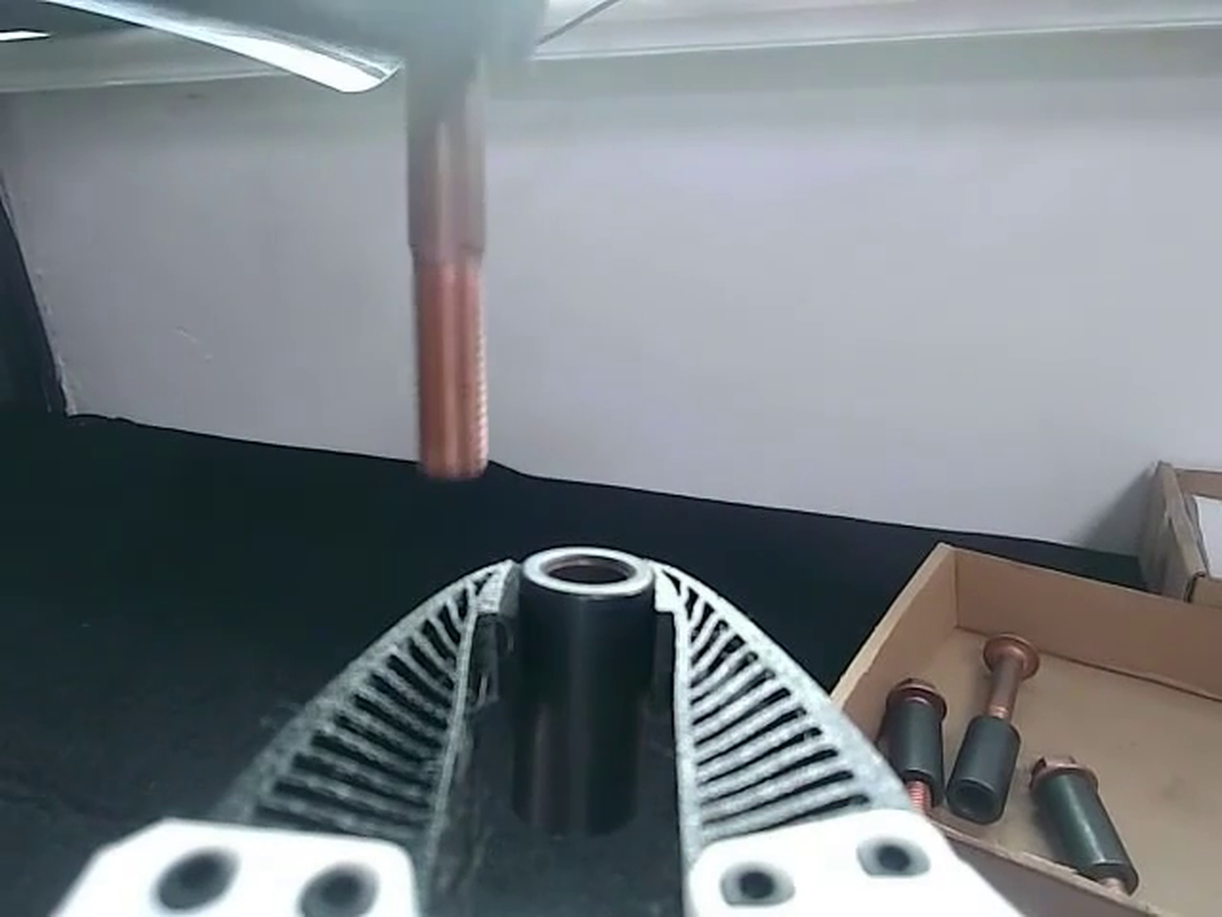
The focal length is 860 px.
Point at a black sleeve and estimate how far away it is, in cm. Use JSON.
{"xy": [581, 686], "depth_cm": 12.0}
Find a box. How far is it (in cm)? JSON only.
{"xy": [1127, 633], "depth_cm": 34.8}
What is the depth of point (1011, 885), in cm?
24.7
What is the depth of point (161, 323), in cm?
68.8
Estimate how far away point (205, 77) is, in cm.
58.9
